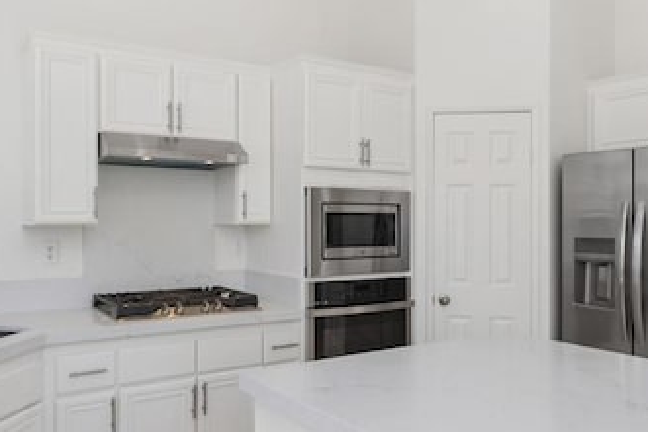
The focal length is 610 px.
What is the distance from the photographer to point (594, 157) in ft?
11.3

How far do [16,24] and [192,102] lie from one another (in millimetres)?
982

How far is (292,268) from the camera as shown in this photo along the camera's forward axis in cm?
335

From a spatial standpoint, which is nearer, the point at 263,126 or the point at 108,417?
the point at 108,417

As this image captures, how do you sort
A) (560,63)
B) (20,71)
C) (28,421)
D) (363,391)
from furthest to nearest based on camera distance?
(560,63), (20,71), (28,421), (363,391)

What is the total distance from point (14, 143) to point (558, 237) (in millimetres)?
3051

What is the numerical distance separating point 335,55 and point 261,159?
49.8 inches

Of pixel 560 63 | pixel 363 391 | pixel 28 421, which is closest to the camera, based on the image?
pixel 363 391

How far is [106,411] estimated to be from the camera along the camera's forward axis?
105 inches

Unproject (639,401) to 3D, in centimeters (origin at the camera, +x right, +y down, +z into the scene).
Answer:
(80, 47, 165)

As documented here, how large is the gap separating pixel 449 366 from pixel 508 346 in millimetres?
419

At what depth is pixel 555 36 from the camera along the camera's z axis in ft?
12.0

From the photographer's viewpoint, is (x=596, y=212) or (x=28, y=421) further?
(x=596, y=212)

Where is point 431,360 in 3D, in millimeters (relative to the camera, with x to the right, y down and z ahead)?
(347, 476, 2067)

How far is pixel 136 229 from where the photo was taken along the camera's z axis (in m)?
3.34

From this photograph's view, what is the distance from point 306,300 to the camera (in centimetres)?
330

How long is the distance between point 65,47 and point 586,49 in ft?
10.1

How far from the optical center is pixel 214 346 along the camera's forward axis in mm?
2982

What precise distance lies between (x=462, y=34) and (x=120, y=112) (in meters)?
2.08

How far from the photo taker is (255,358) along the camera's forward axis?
313 centimetres

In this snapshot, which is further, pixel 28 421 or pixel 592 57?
pixel 592 57

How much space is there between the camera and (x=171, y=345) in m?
2.84

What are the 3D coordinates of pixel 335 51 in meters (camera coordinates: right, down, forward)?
(0.07, -1.17, 4.31)
